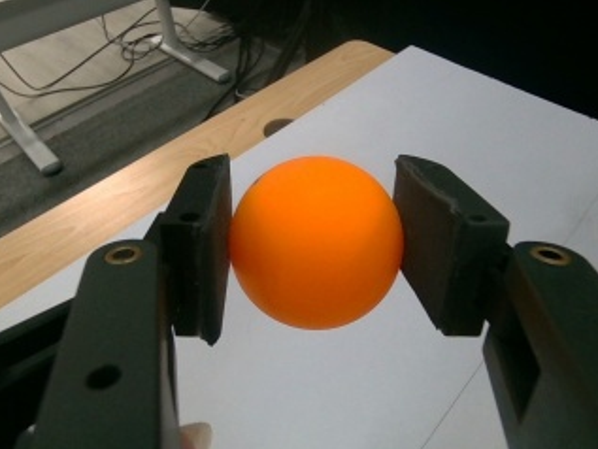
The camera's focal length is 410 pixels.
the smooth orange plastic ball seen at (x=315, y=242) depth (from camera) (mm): 96
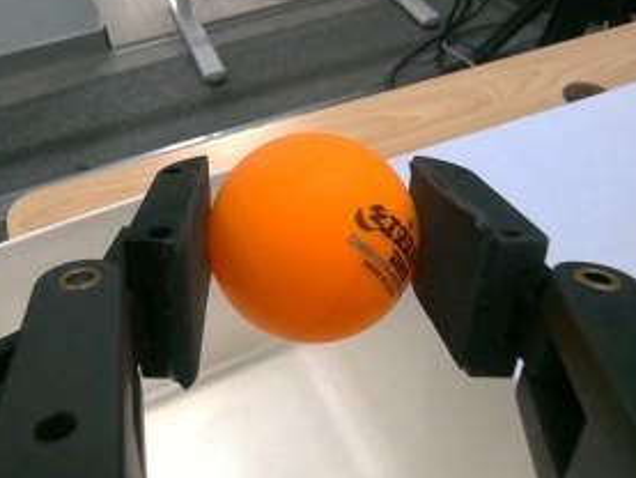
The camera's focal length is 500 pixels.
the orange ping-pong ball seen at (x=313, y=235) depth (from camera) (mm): 95
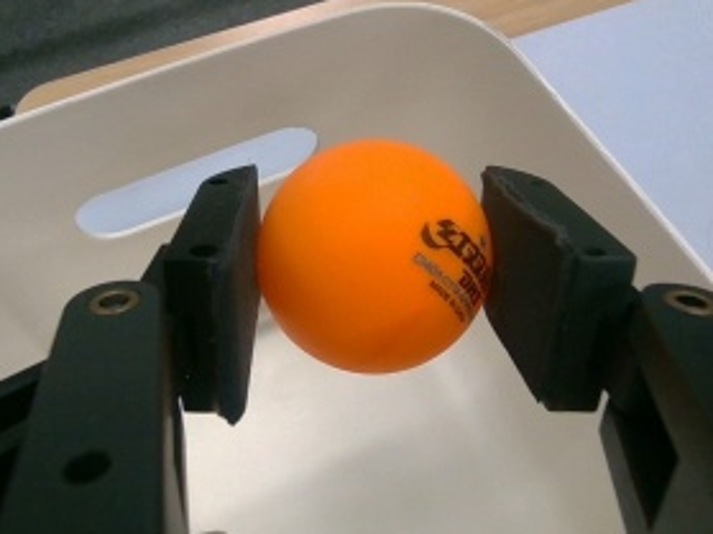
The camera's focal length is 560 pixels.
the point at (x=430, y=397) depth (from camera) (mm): 250
